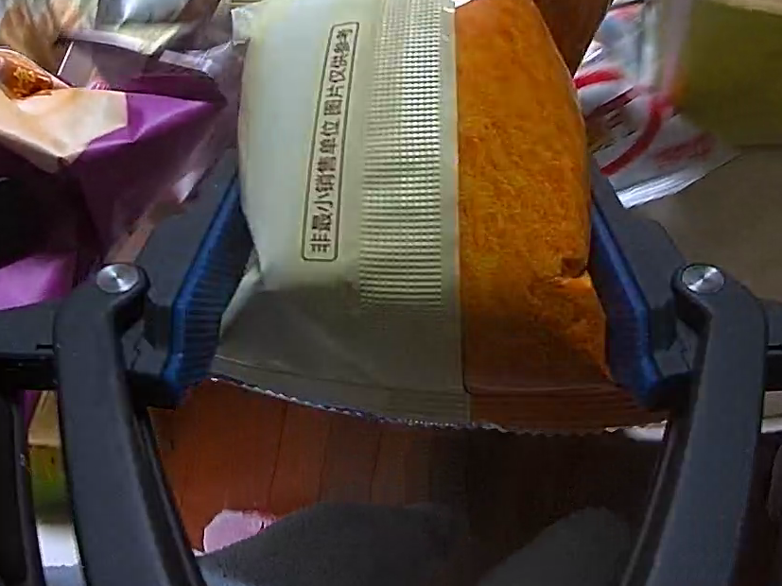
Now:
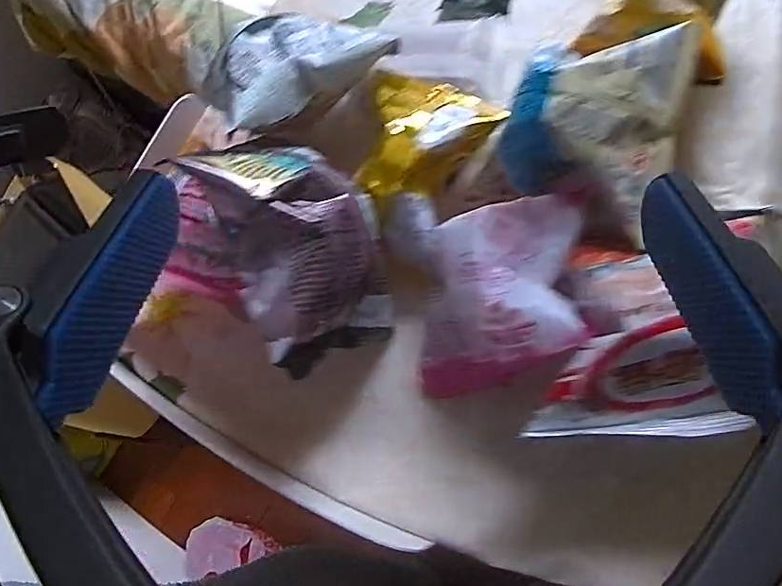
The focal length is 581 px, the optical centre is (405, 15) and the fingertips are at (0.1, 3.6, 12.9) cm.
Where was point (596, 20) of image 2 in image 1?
out of view
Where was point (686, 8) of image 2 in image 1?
out of view
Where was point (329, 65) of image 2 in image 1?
out of view
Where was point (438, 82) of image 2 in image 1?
out of view
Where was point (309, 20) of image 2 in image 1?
out of view
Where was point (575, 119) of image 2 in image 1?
out of view
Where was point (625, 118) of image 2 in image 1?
out of view
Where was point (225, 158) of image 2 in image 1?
[113, 32]
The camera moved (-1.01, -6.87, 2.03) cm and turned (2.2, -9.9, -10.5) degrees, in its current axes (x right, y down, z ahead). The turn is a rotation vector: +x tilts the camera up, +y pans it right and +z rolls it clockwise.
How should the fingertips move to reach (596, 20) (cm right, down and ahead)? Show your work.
Same point in image 1: out of view, so can't triangulate
Estimated depth ≈ 33.8 cm
Right of the camera ≈ 11.6 cm
Down from the camera ≈ 0.3 cm
Offset = (right, down, depth) - fingertips = (11.6, 0.3, 33.8) - (0.1, 3.6, 12.9) = (11.5, -3.3, 20.9) cm
Between the fingers? no
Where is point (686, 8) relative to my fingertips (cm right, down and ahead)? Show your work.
Same point in image 1: out of view, so can't triangulate
Estimated depth ≈ 29.5 cm
Right of the camera ≈ 15.6 cm
Down from the camera ≈ -0.4 cm
Offset = (right, down, depth) - fingertips = (15.6, -0.4, 29.5) - (0.1, 3.6, 12.9) = (15.5, -4.0, 16.6) cm
Between the fingers? no
